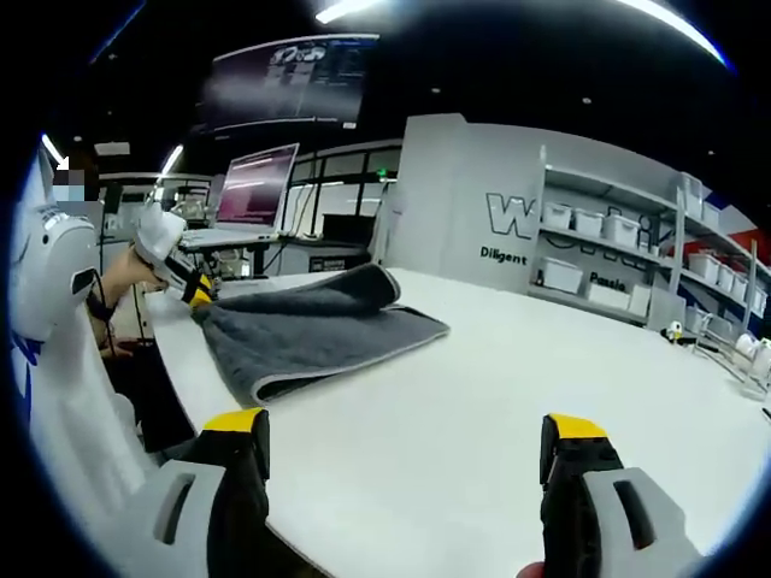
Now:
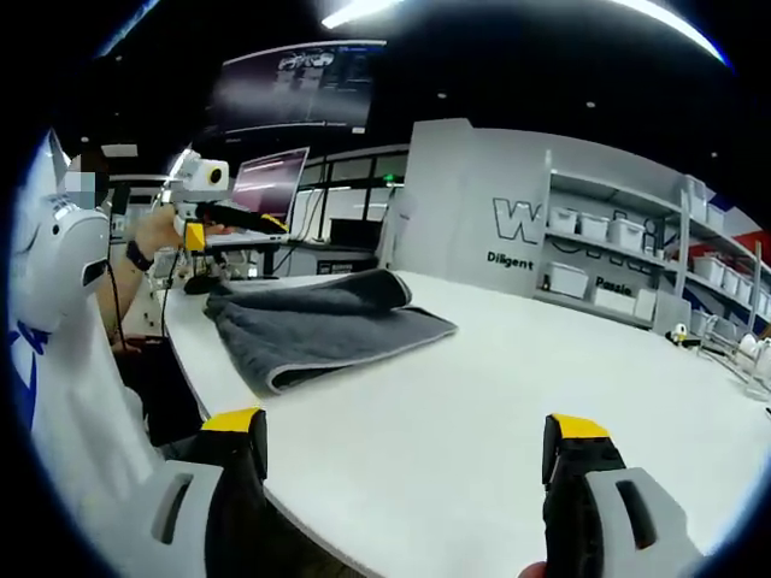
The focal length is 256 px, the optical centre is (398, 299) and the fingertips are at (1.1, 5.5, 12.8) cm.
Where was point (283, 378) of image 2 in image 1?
[268, 389]
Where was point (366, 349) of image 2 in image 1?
[355, 356]
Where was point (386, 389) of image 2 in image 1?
[375, 398]
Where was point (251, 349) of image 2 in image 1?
[235, 359]
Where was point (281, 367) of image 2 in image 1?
[265, 378]
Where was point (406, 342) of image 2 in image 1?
[397, 345]
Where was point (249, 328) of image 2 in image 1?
[235, 334]
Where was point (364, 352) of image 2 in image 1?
[352, 358]
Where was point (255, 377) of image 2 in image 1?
[241, 388]
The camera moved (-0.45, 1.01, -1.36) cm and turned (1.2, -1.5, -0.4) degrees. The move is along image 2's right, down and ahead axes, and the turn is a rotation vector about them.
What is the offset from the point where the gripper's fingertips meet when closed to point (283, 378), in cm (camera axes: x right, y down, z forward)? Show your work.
Same point in image 1: (268, 389)
Lens distortion: too large to triangulate
Estimated depth ≈ 22.6 cm
Right of the camera ≈ -11.4 cm
Down from the camera ≈ 7.8 cm
Offset = (right, down, depth) - fingertips = (-11.4, 7.8, 22.6) - (1.1, 5.5, 12.8) = (-12.5, 2.3, 9.8) cm
Between the fingers? no
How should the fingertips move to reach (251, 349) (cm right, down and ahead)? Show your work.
Same point in image 1: (235, 359)
Lens distortion: too large to triangulate
Estimated depth ≈ 23.2 cm
Right of the camera ≈ -15.5 cm
Down from the camera ≈ 5.3 cm
Offset = (right, down, depth) - fingertips = (-15.5, 5.3, 23.2) - (1.1, 5.5, 12.8) = (-16.6, -0.2, 10.4) cm
Between the fingers? no
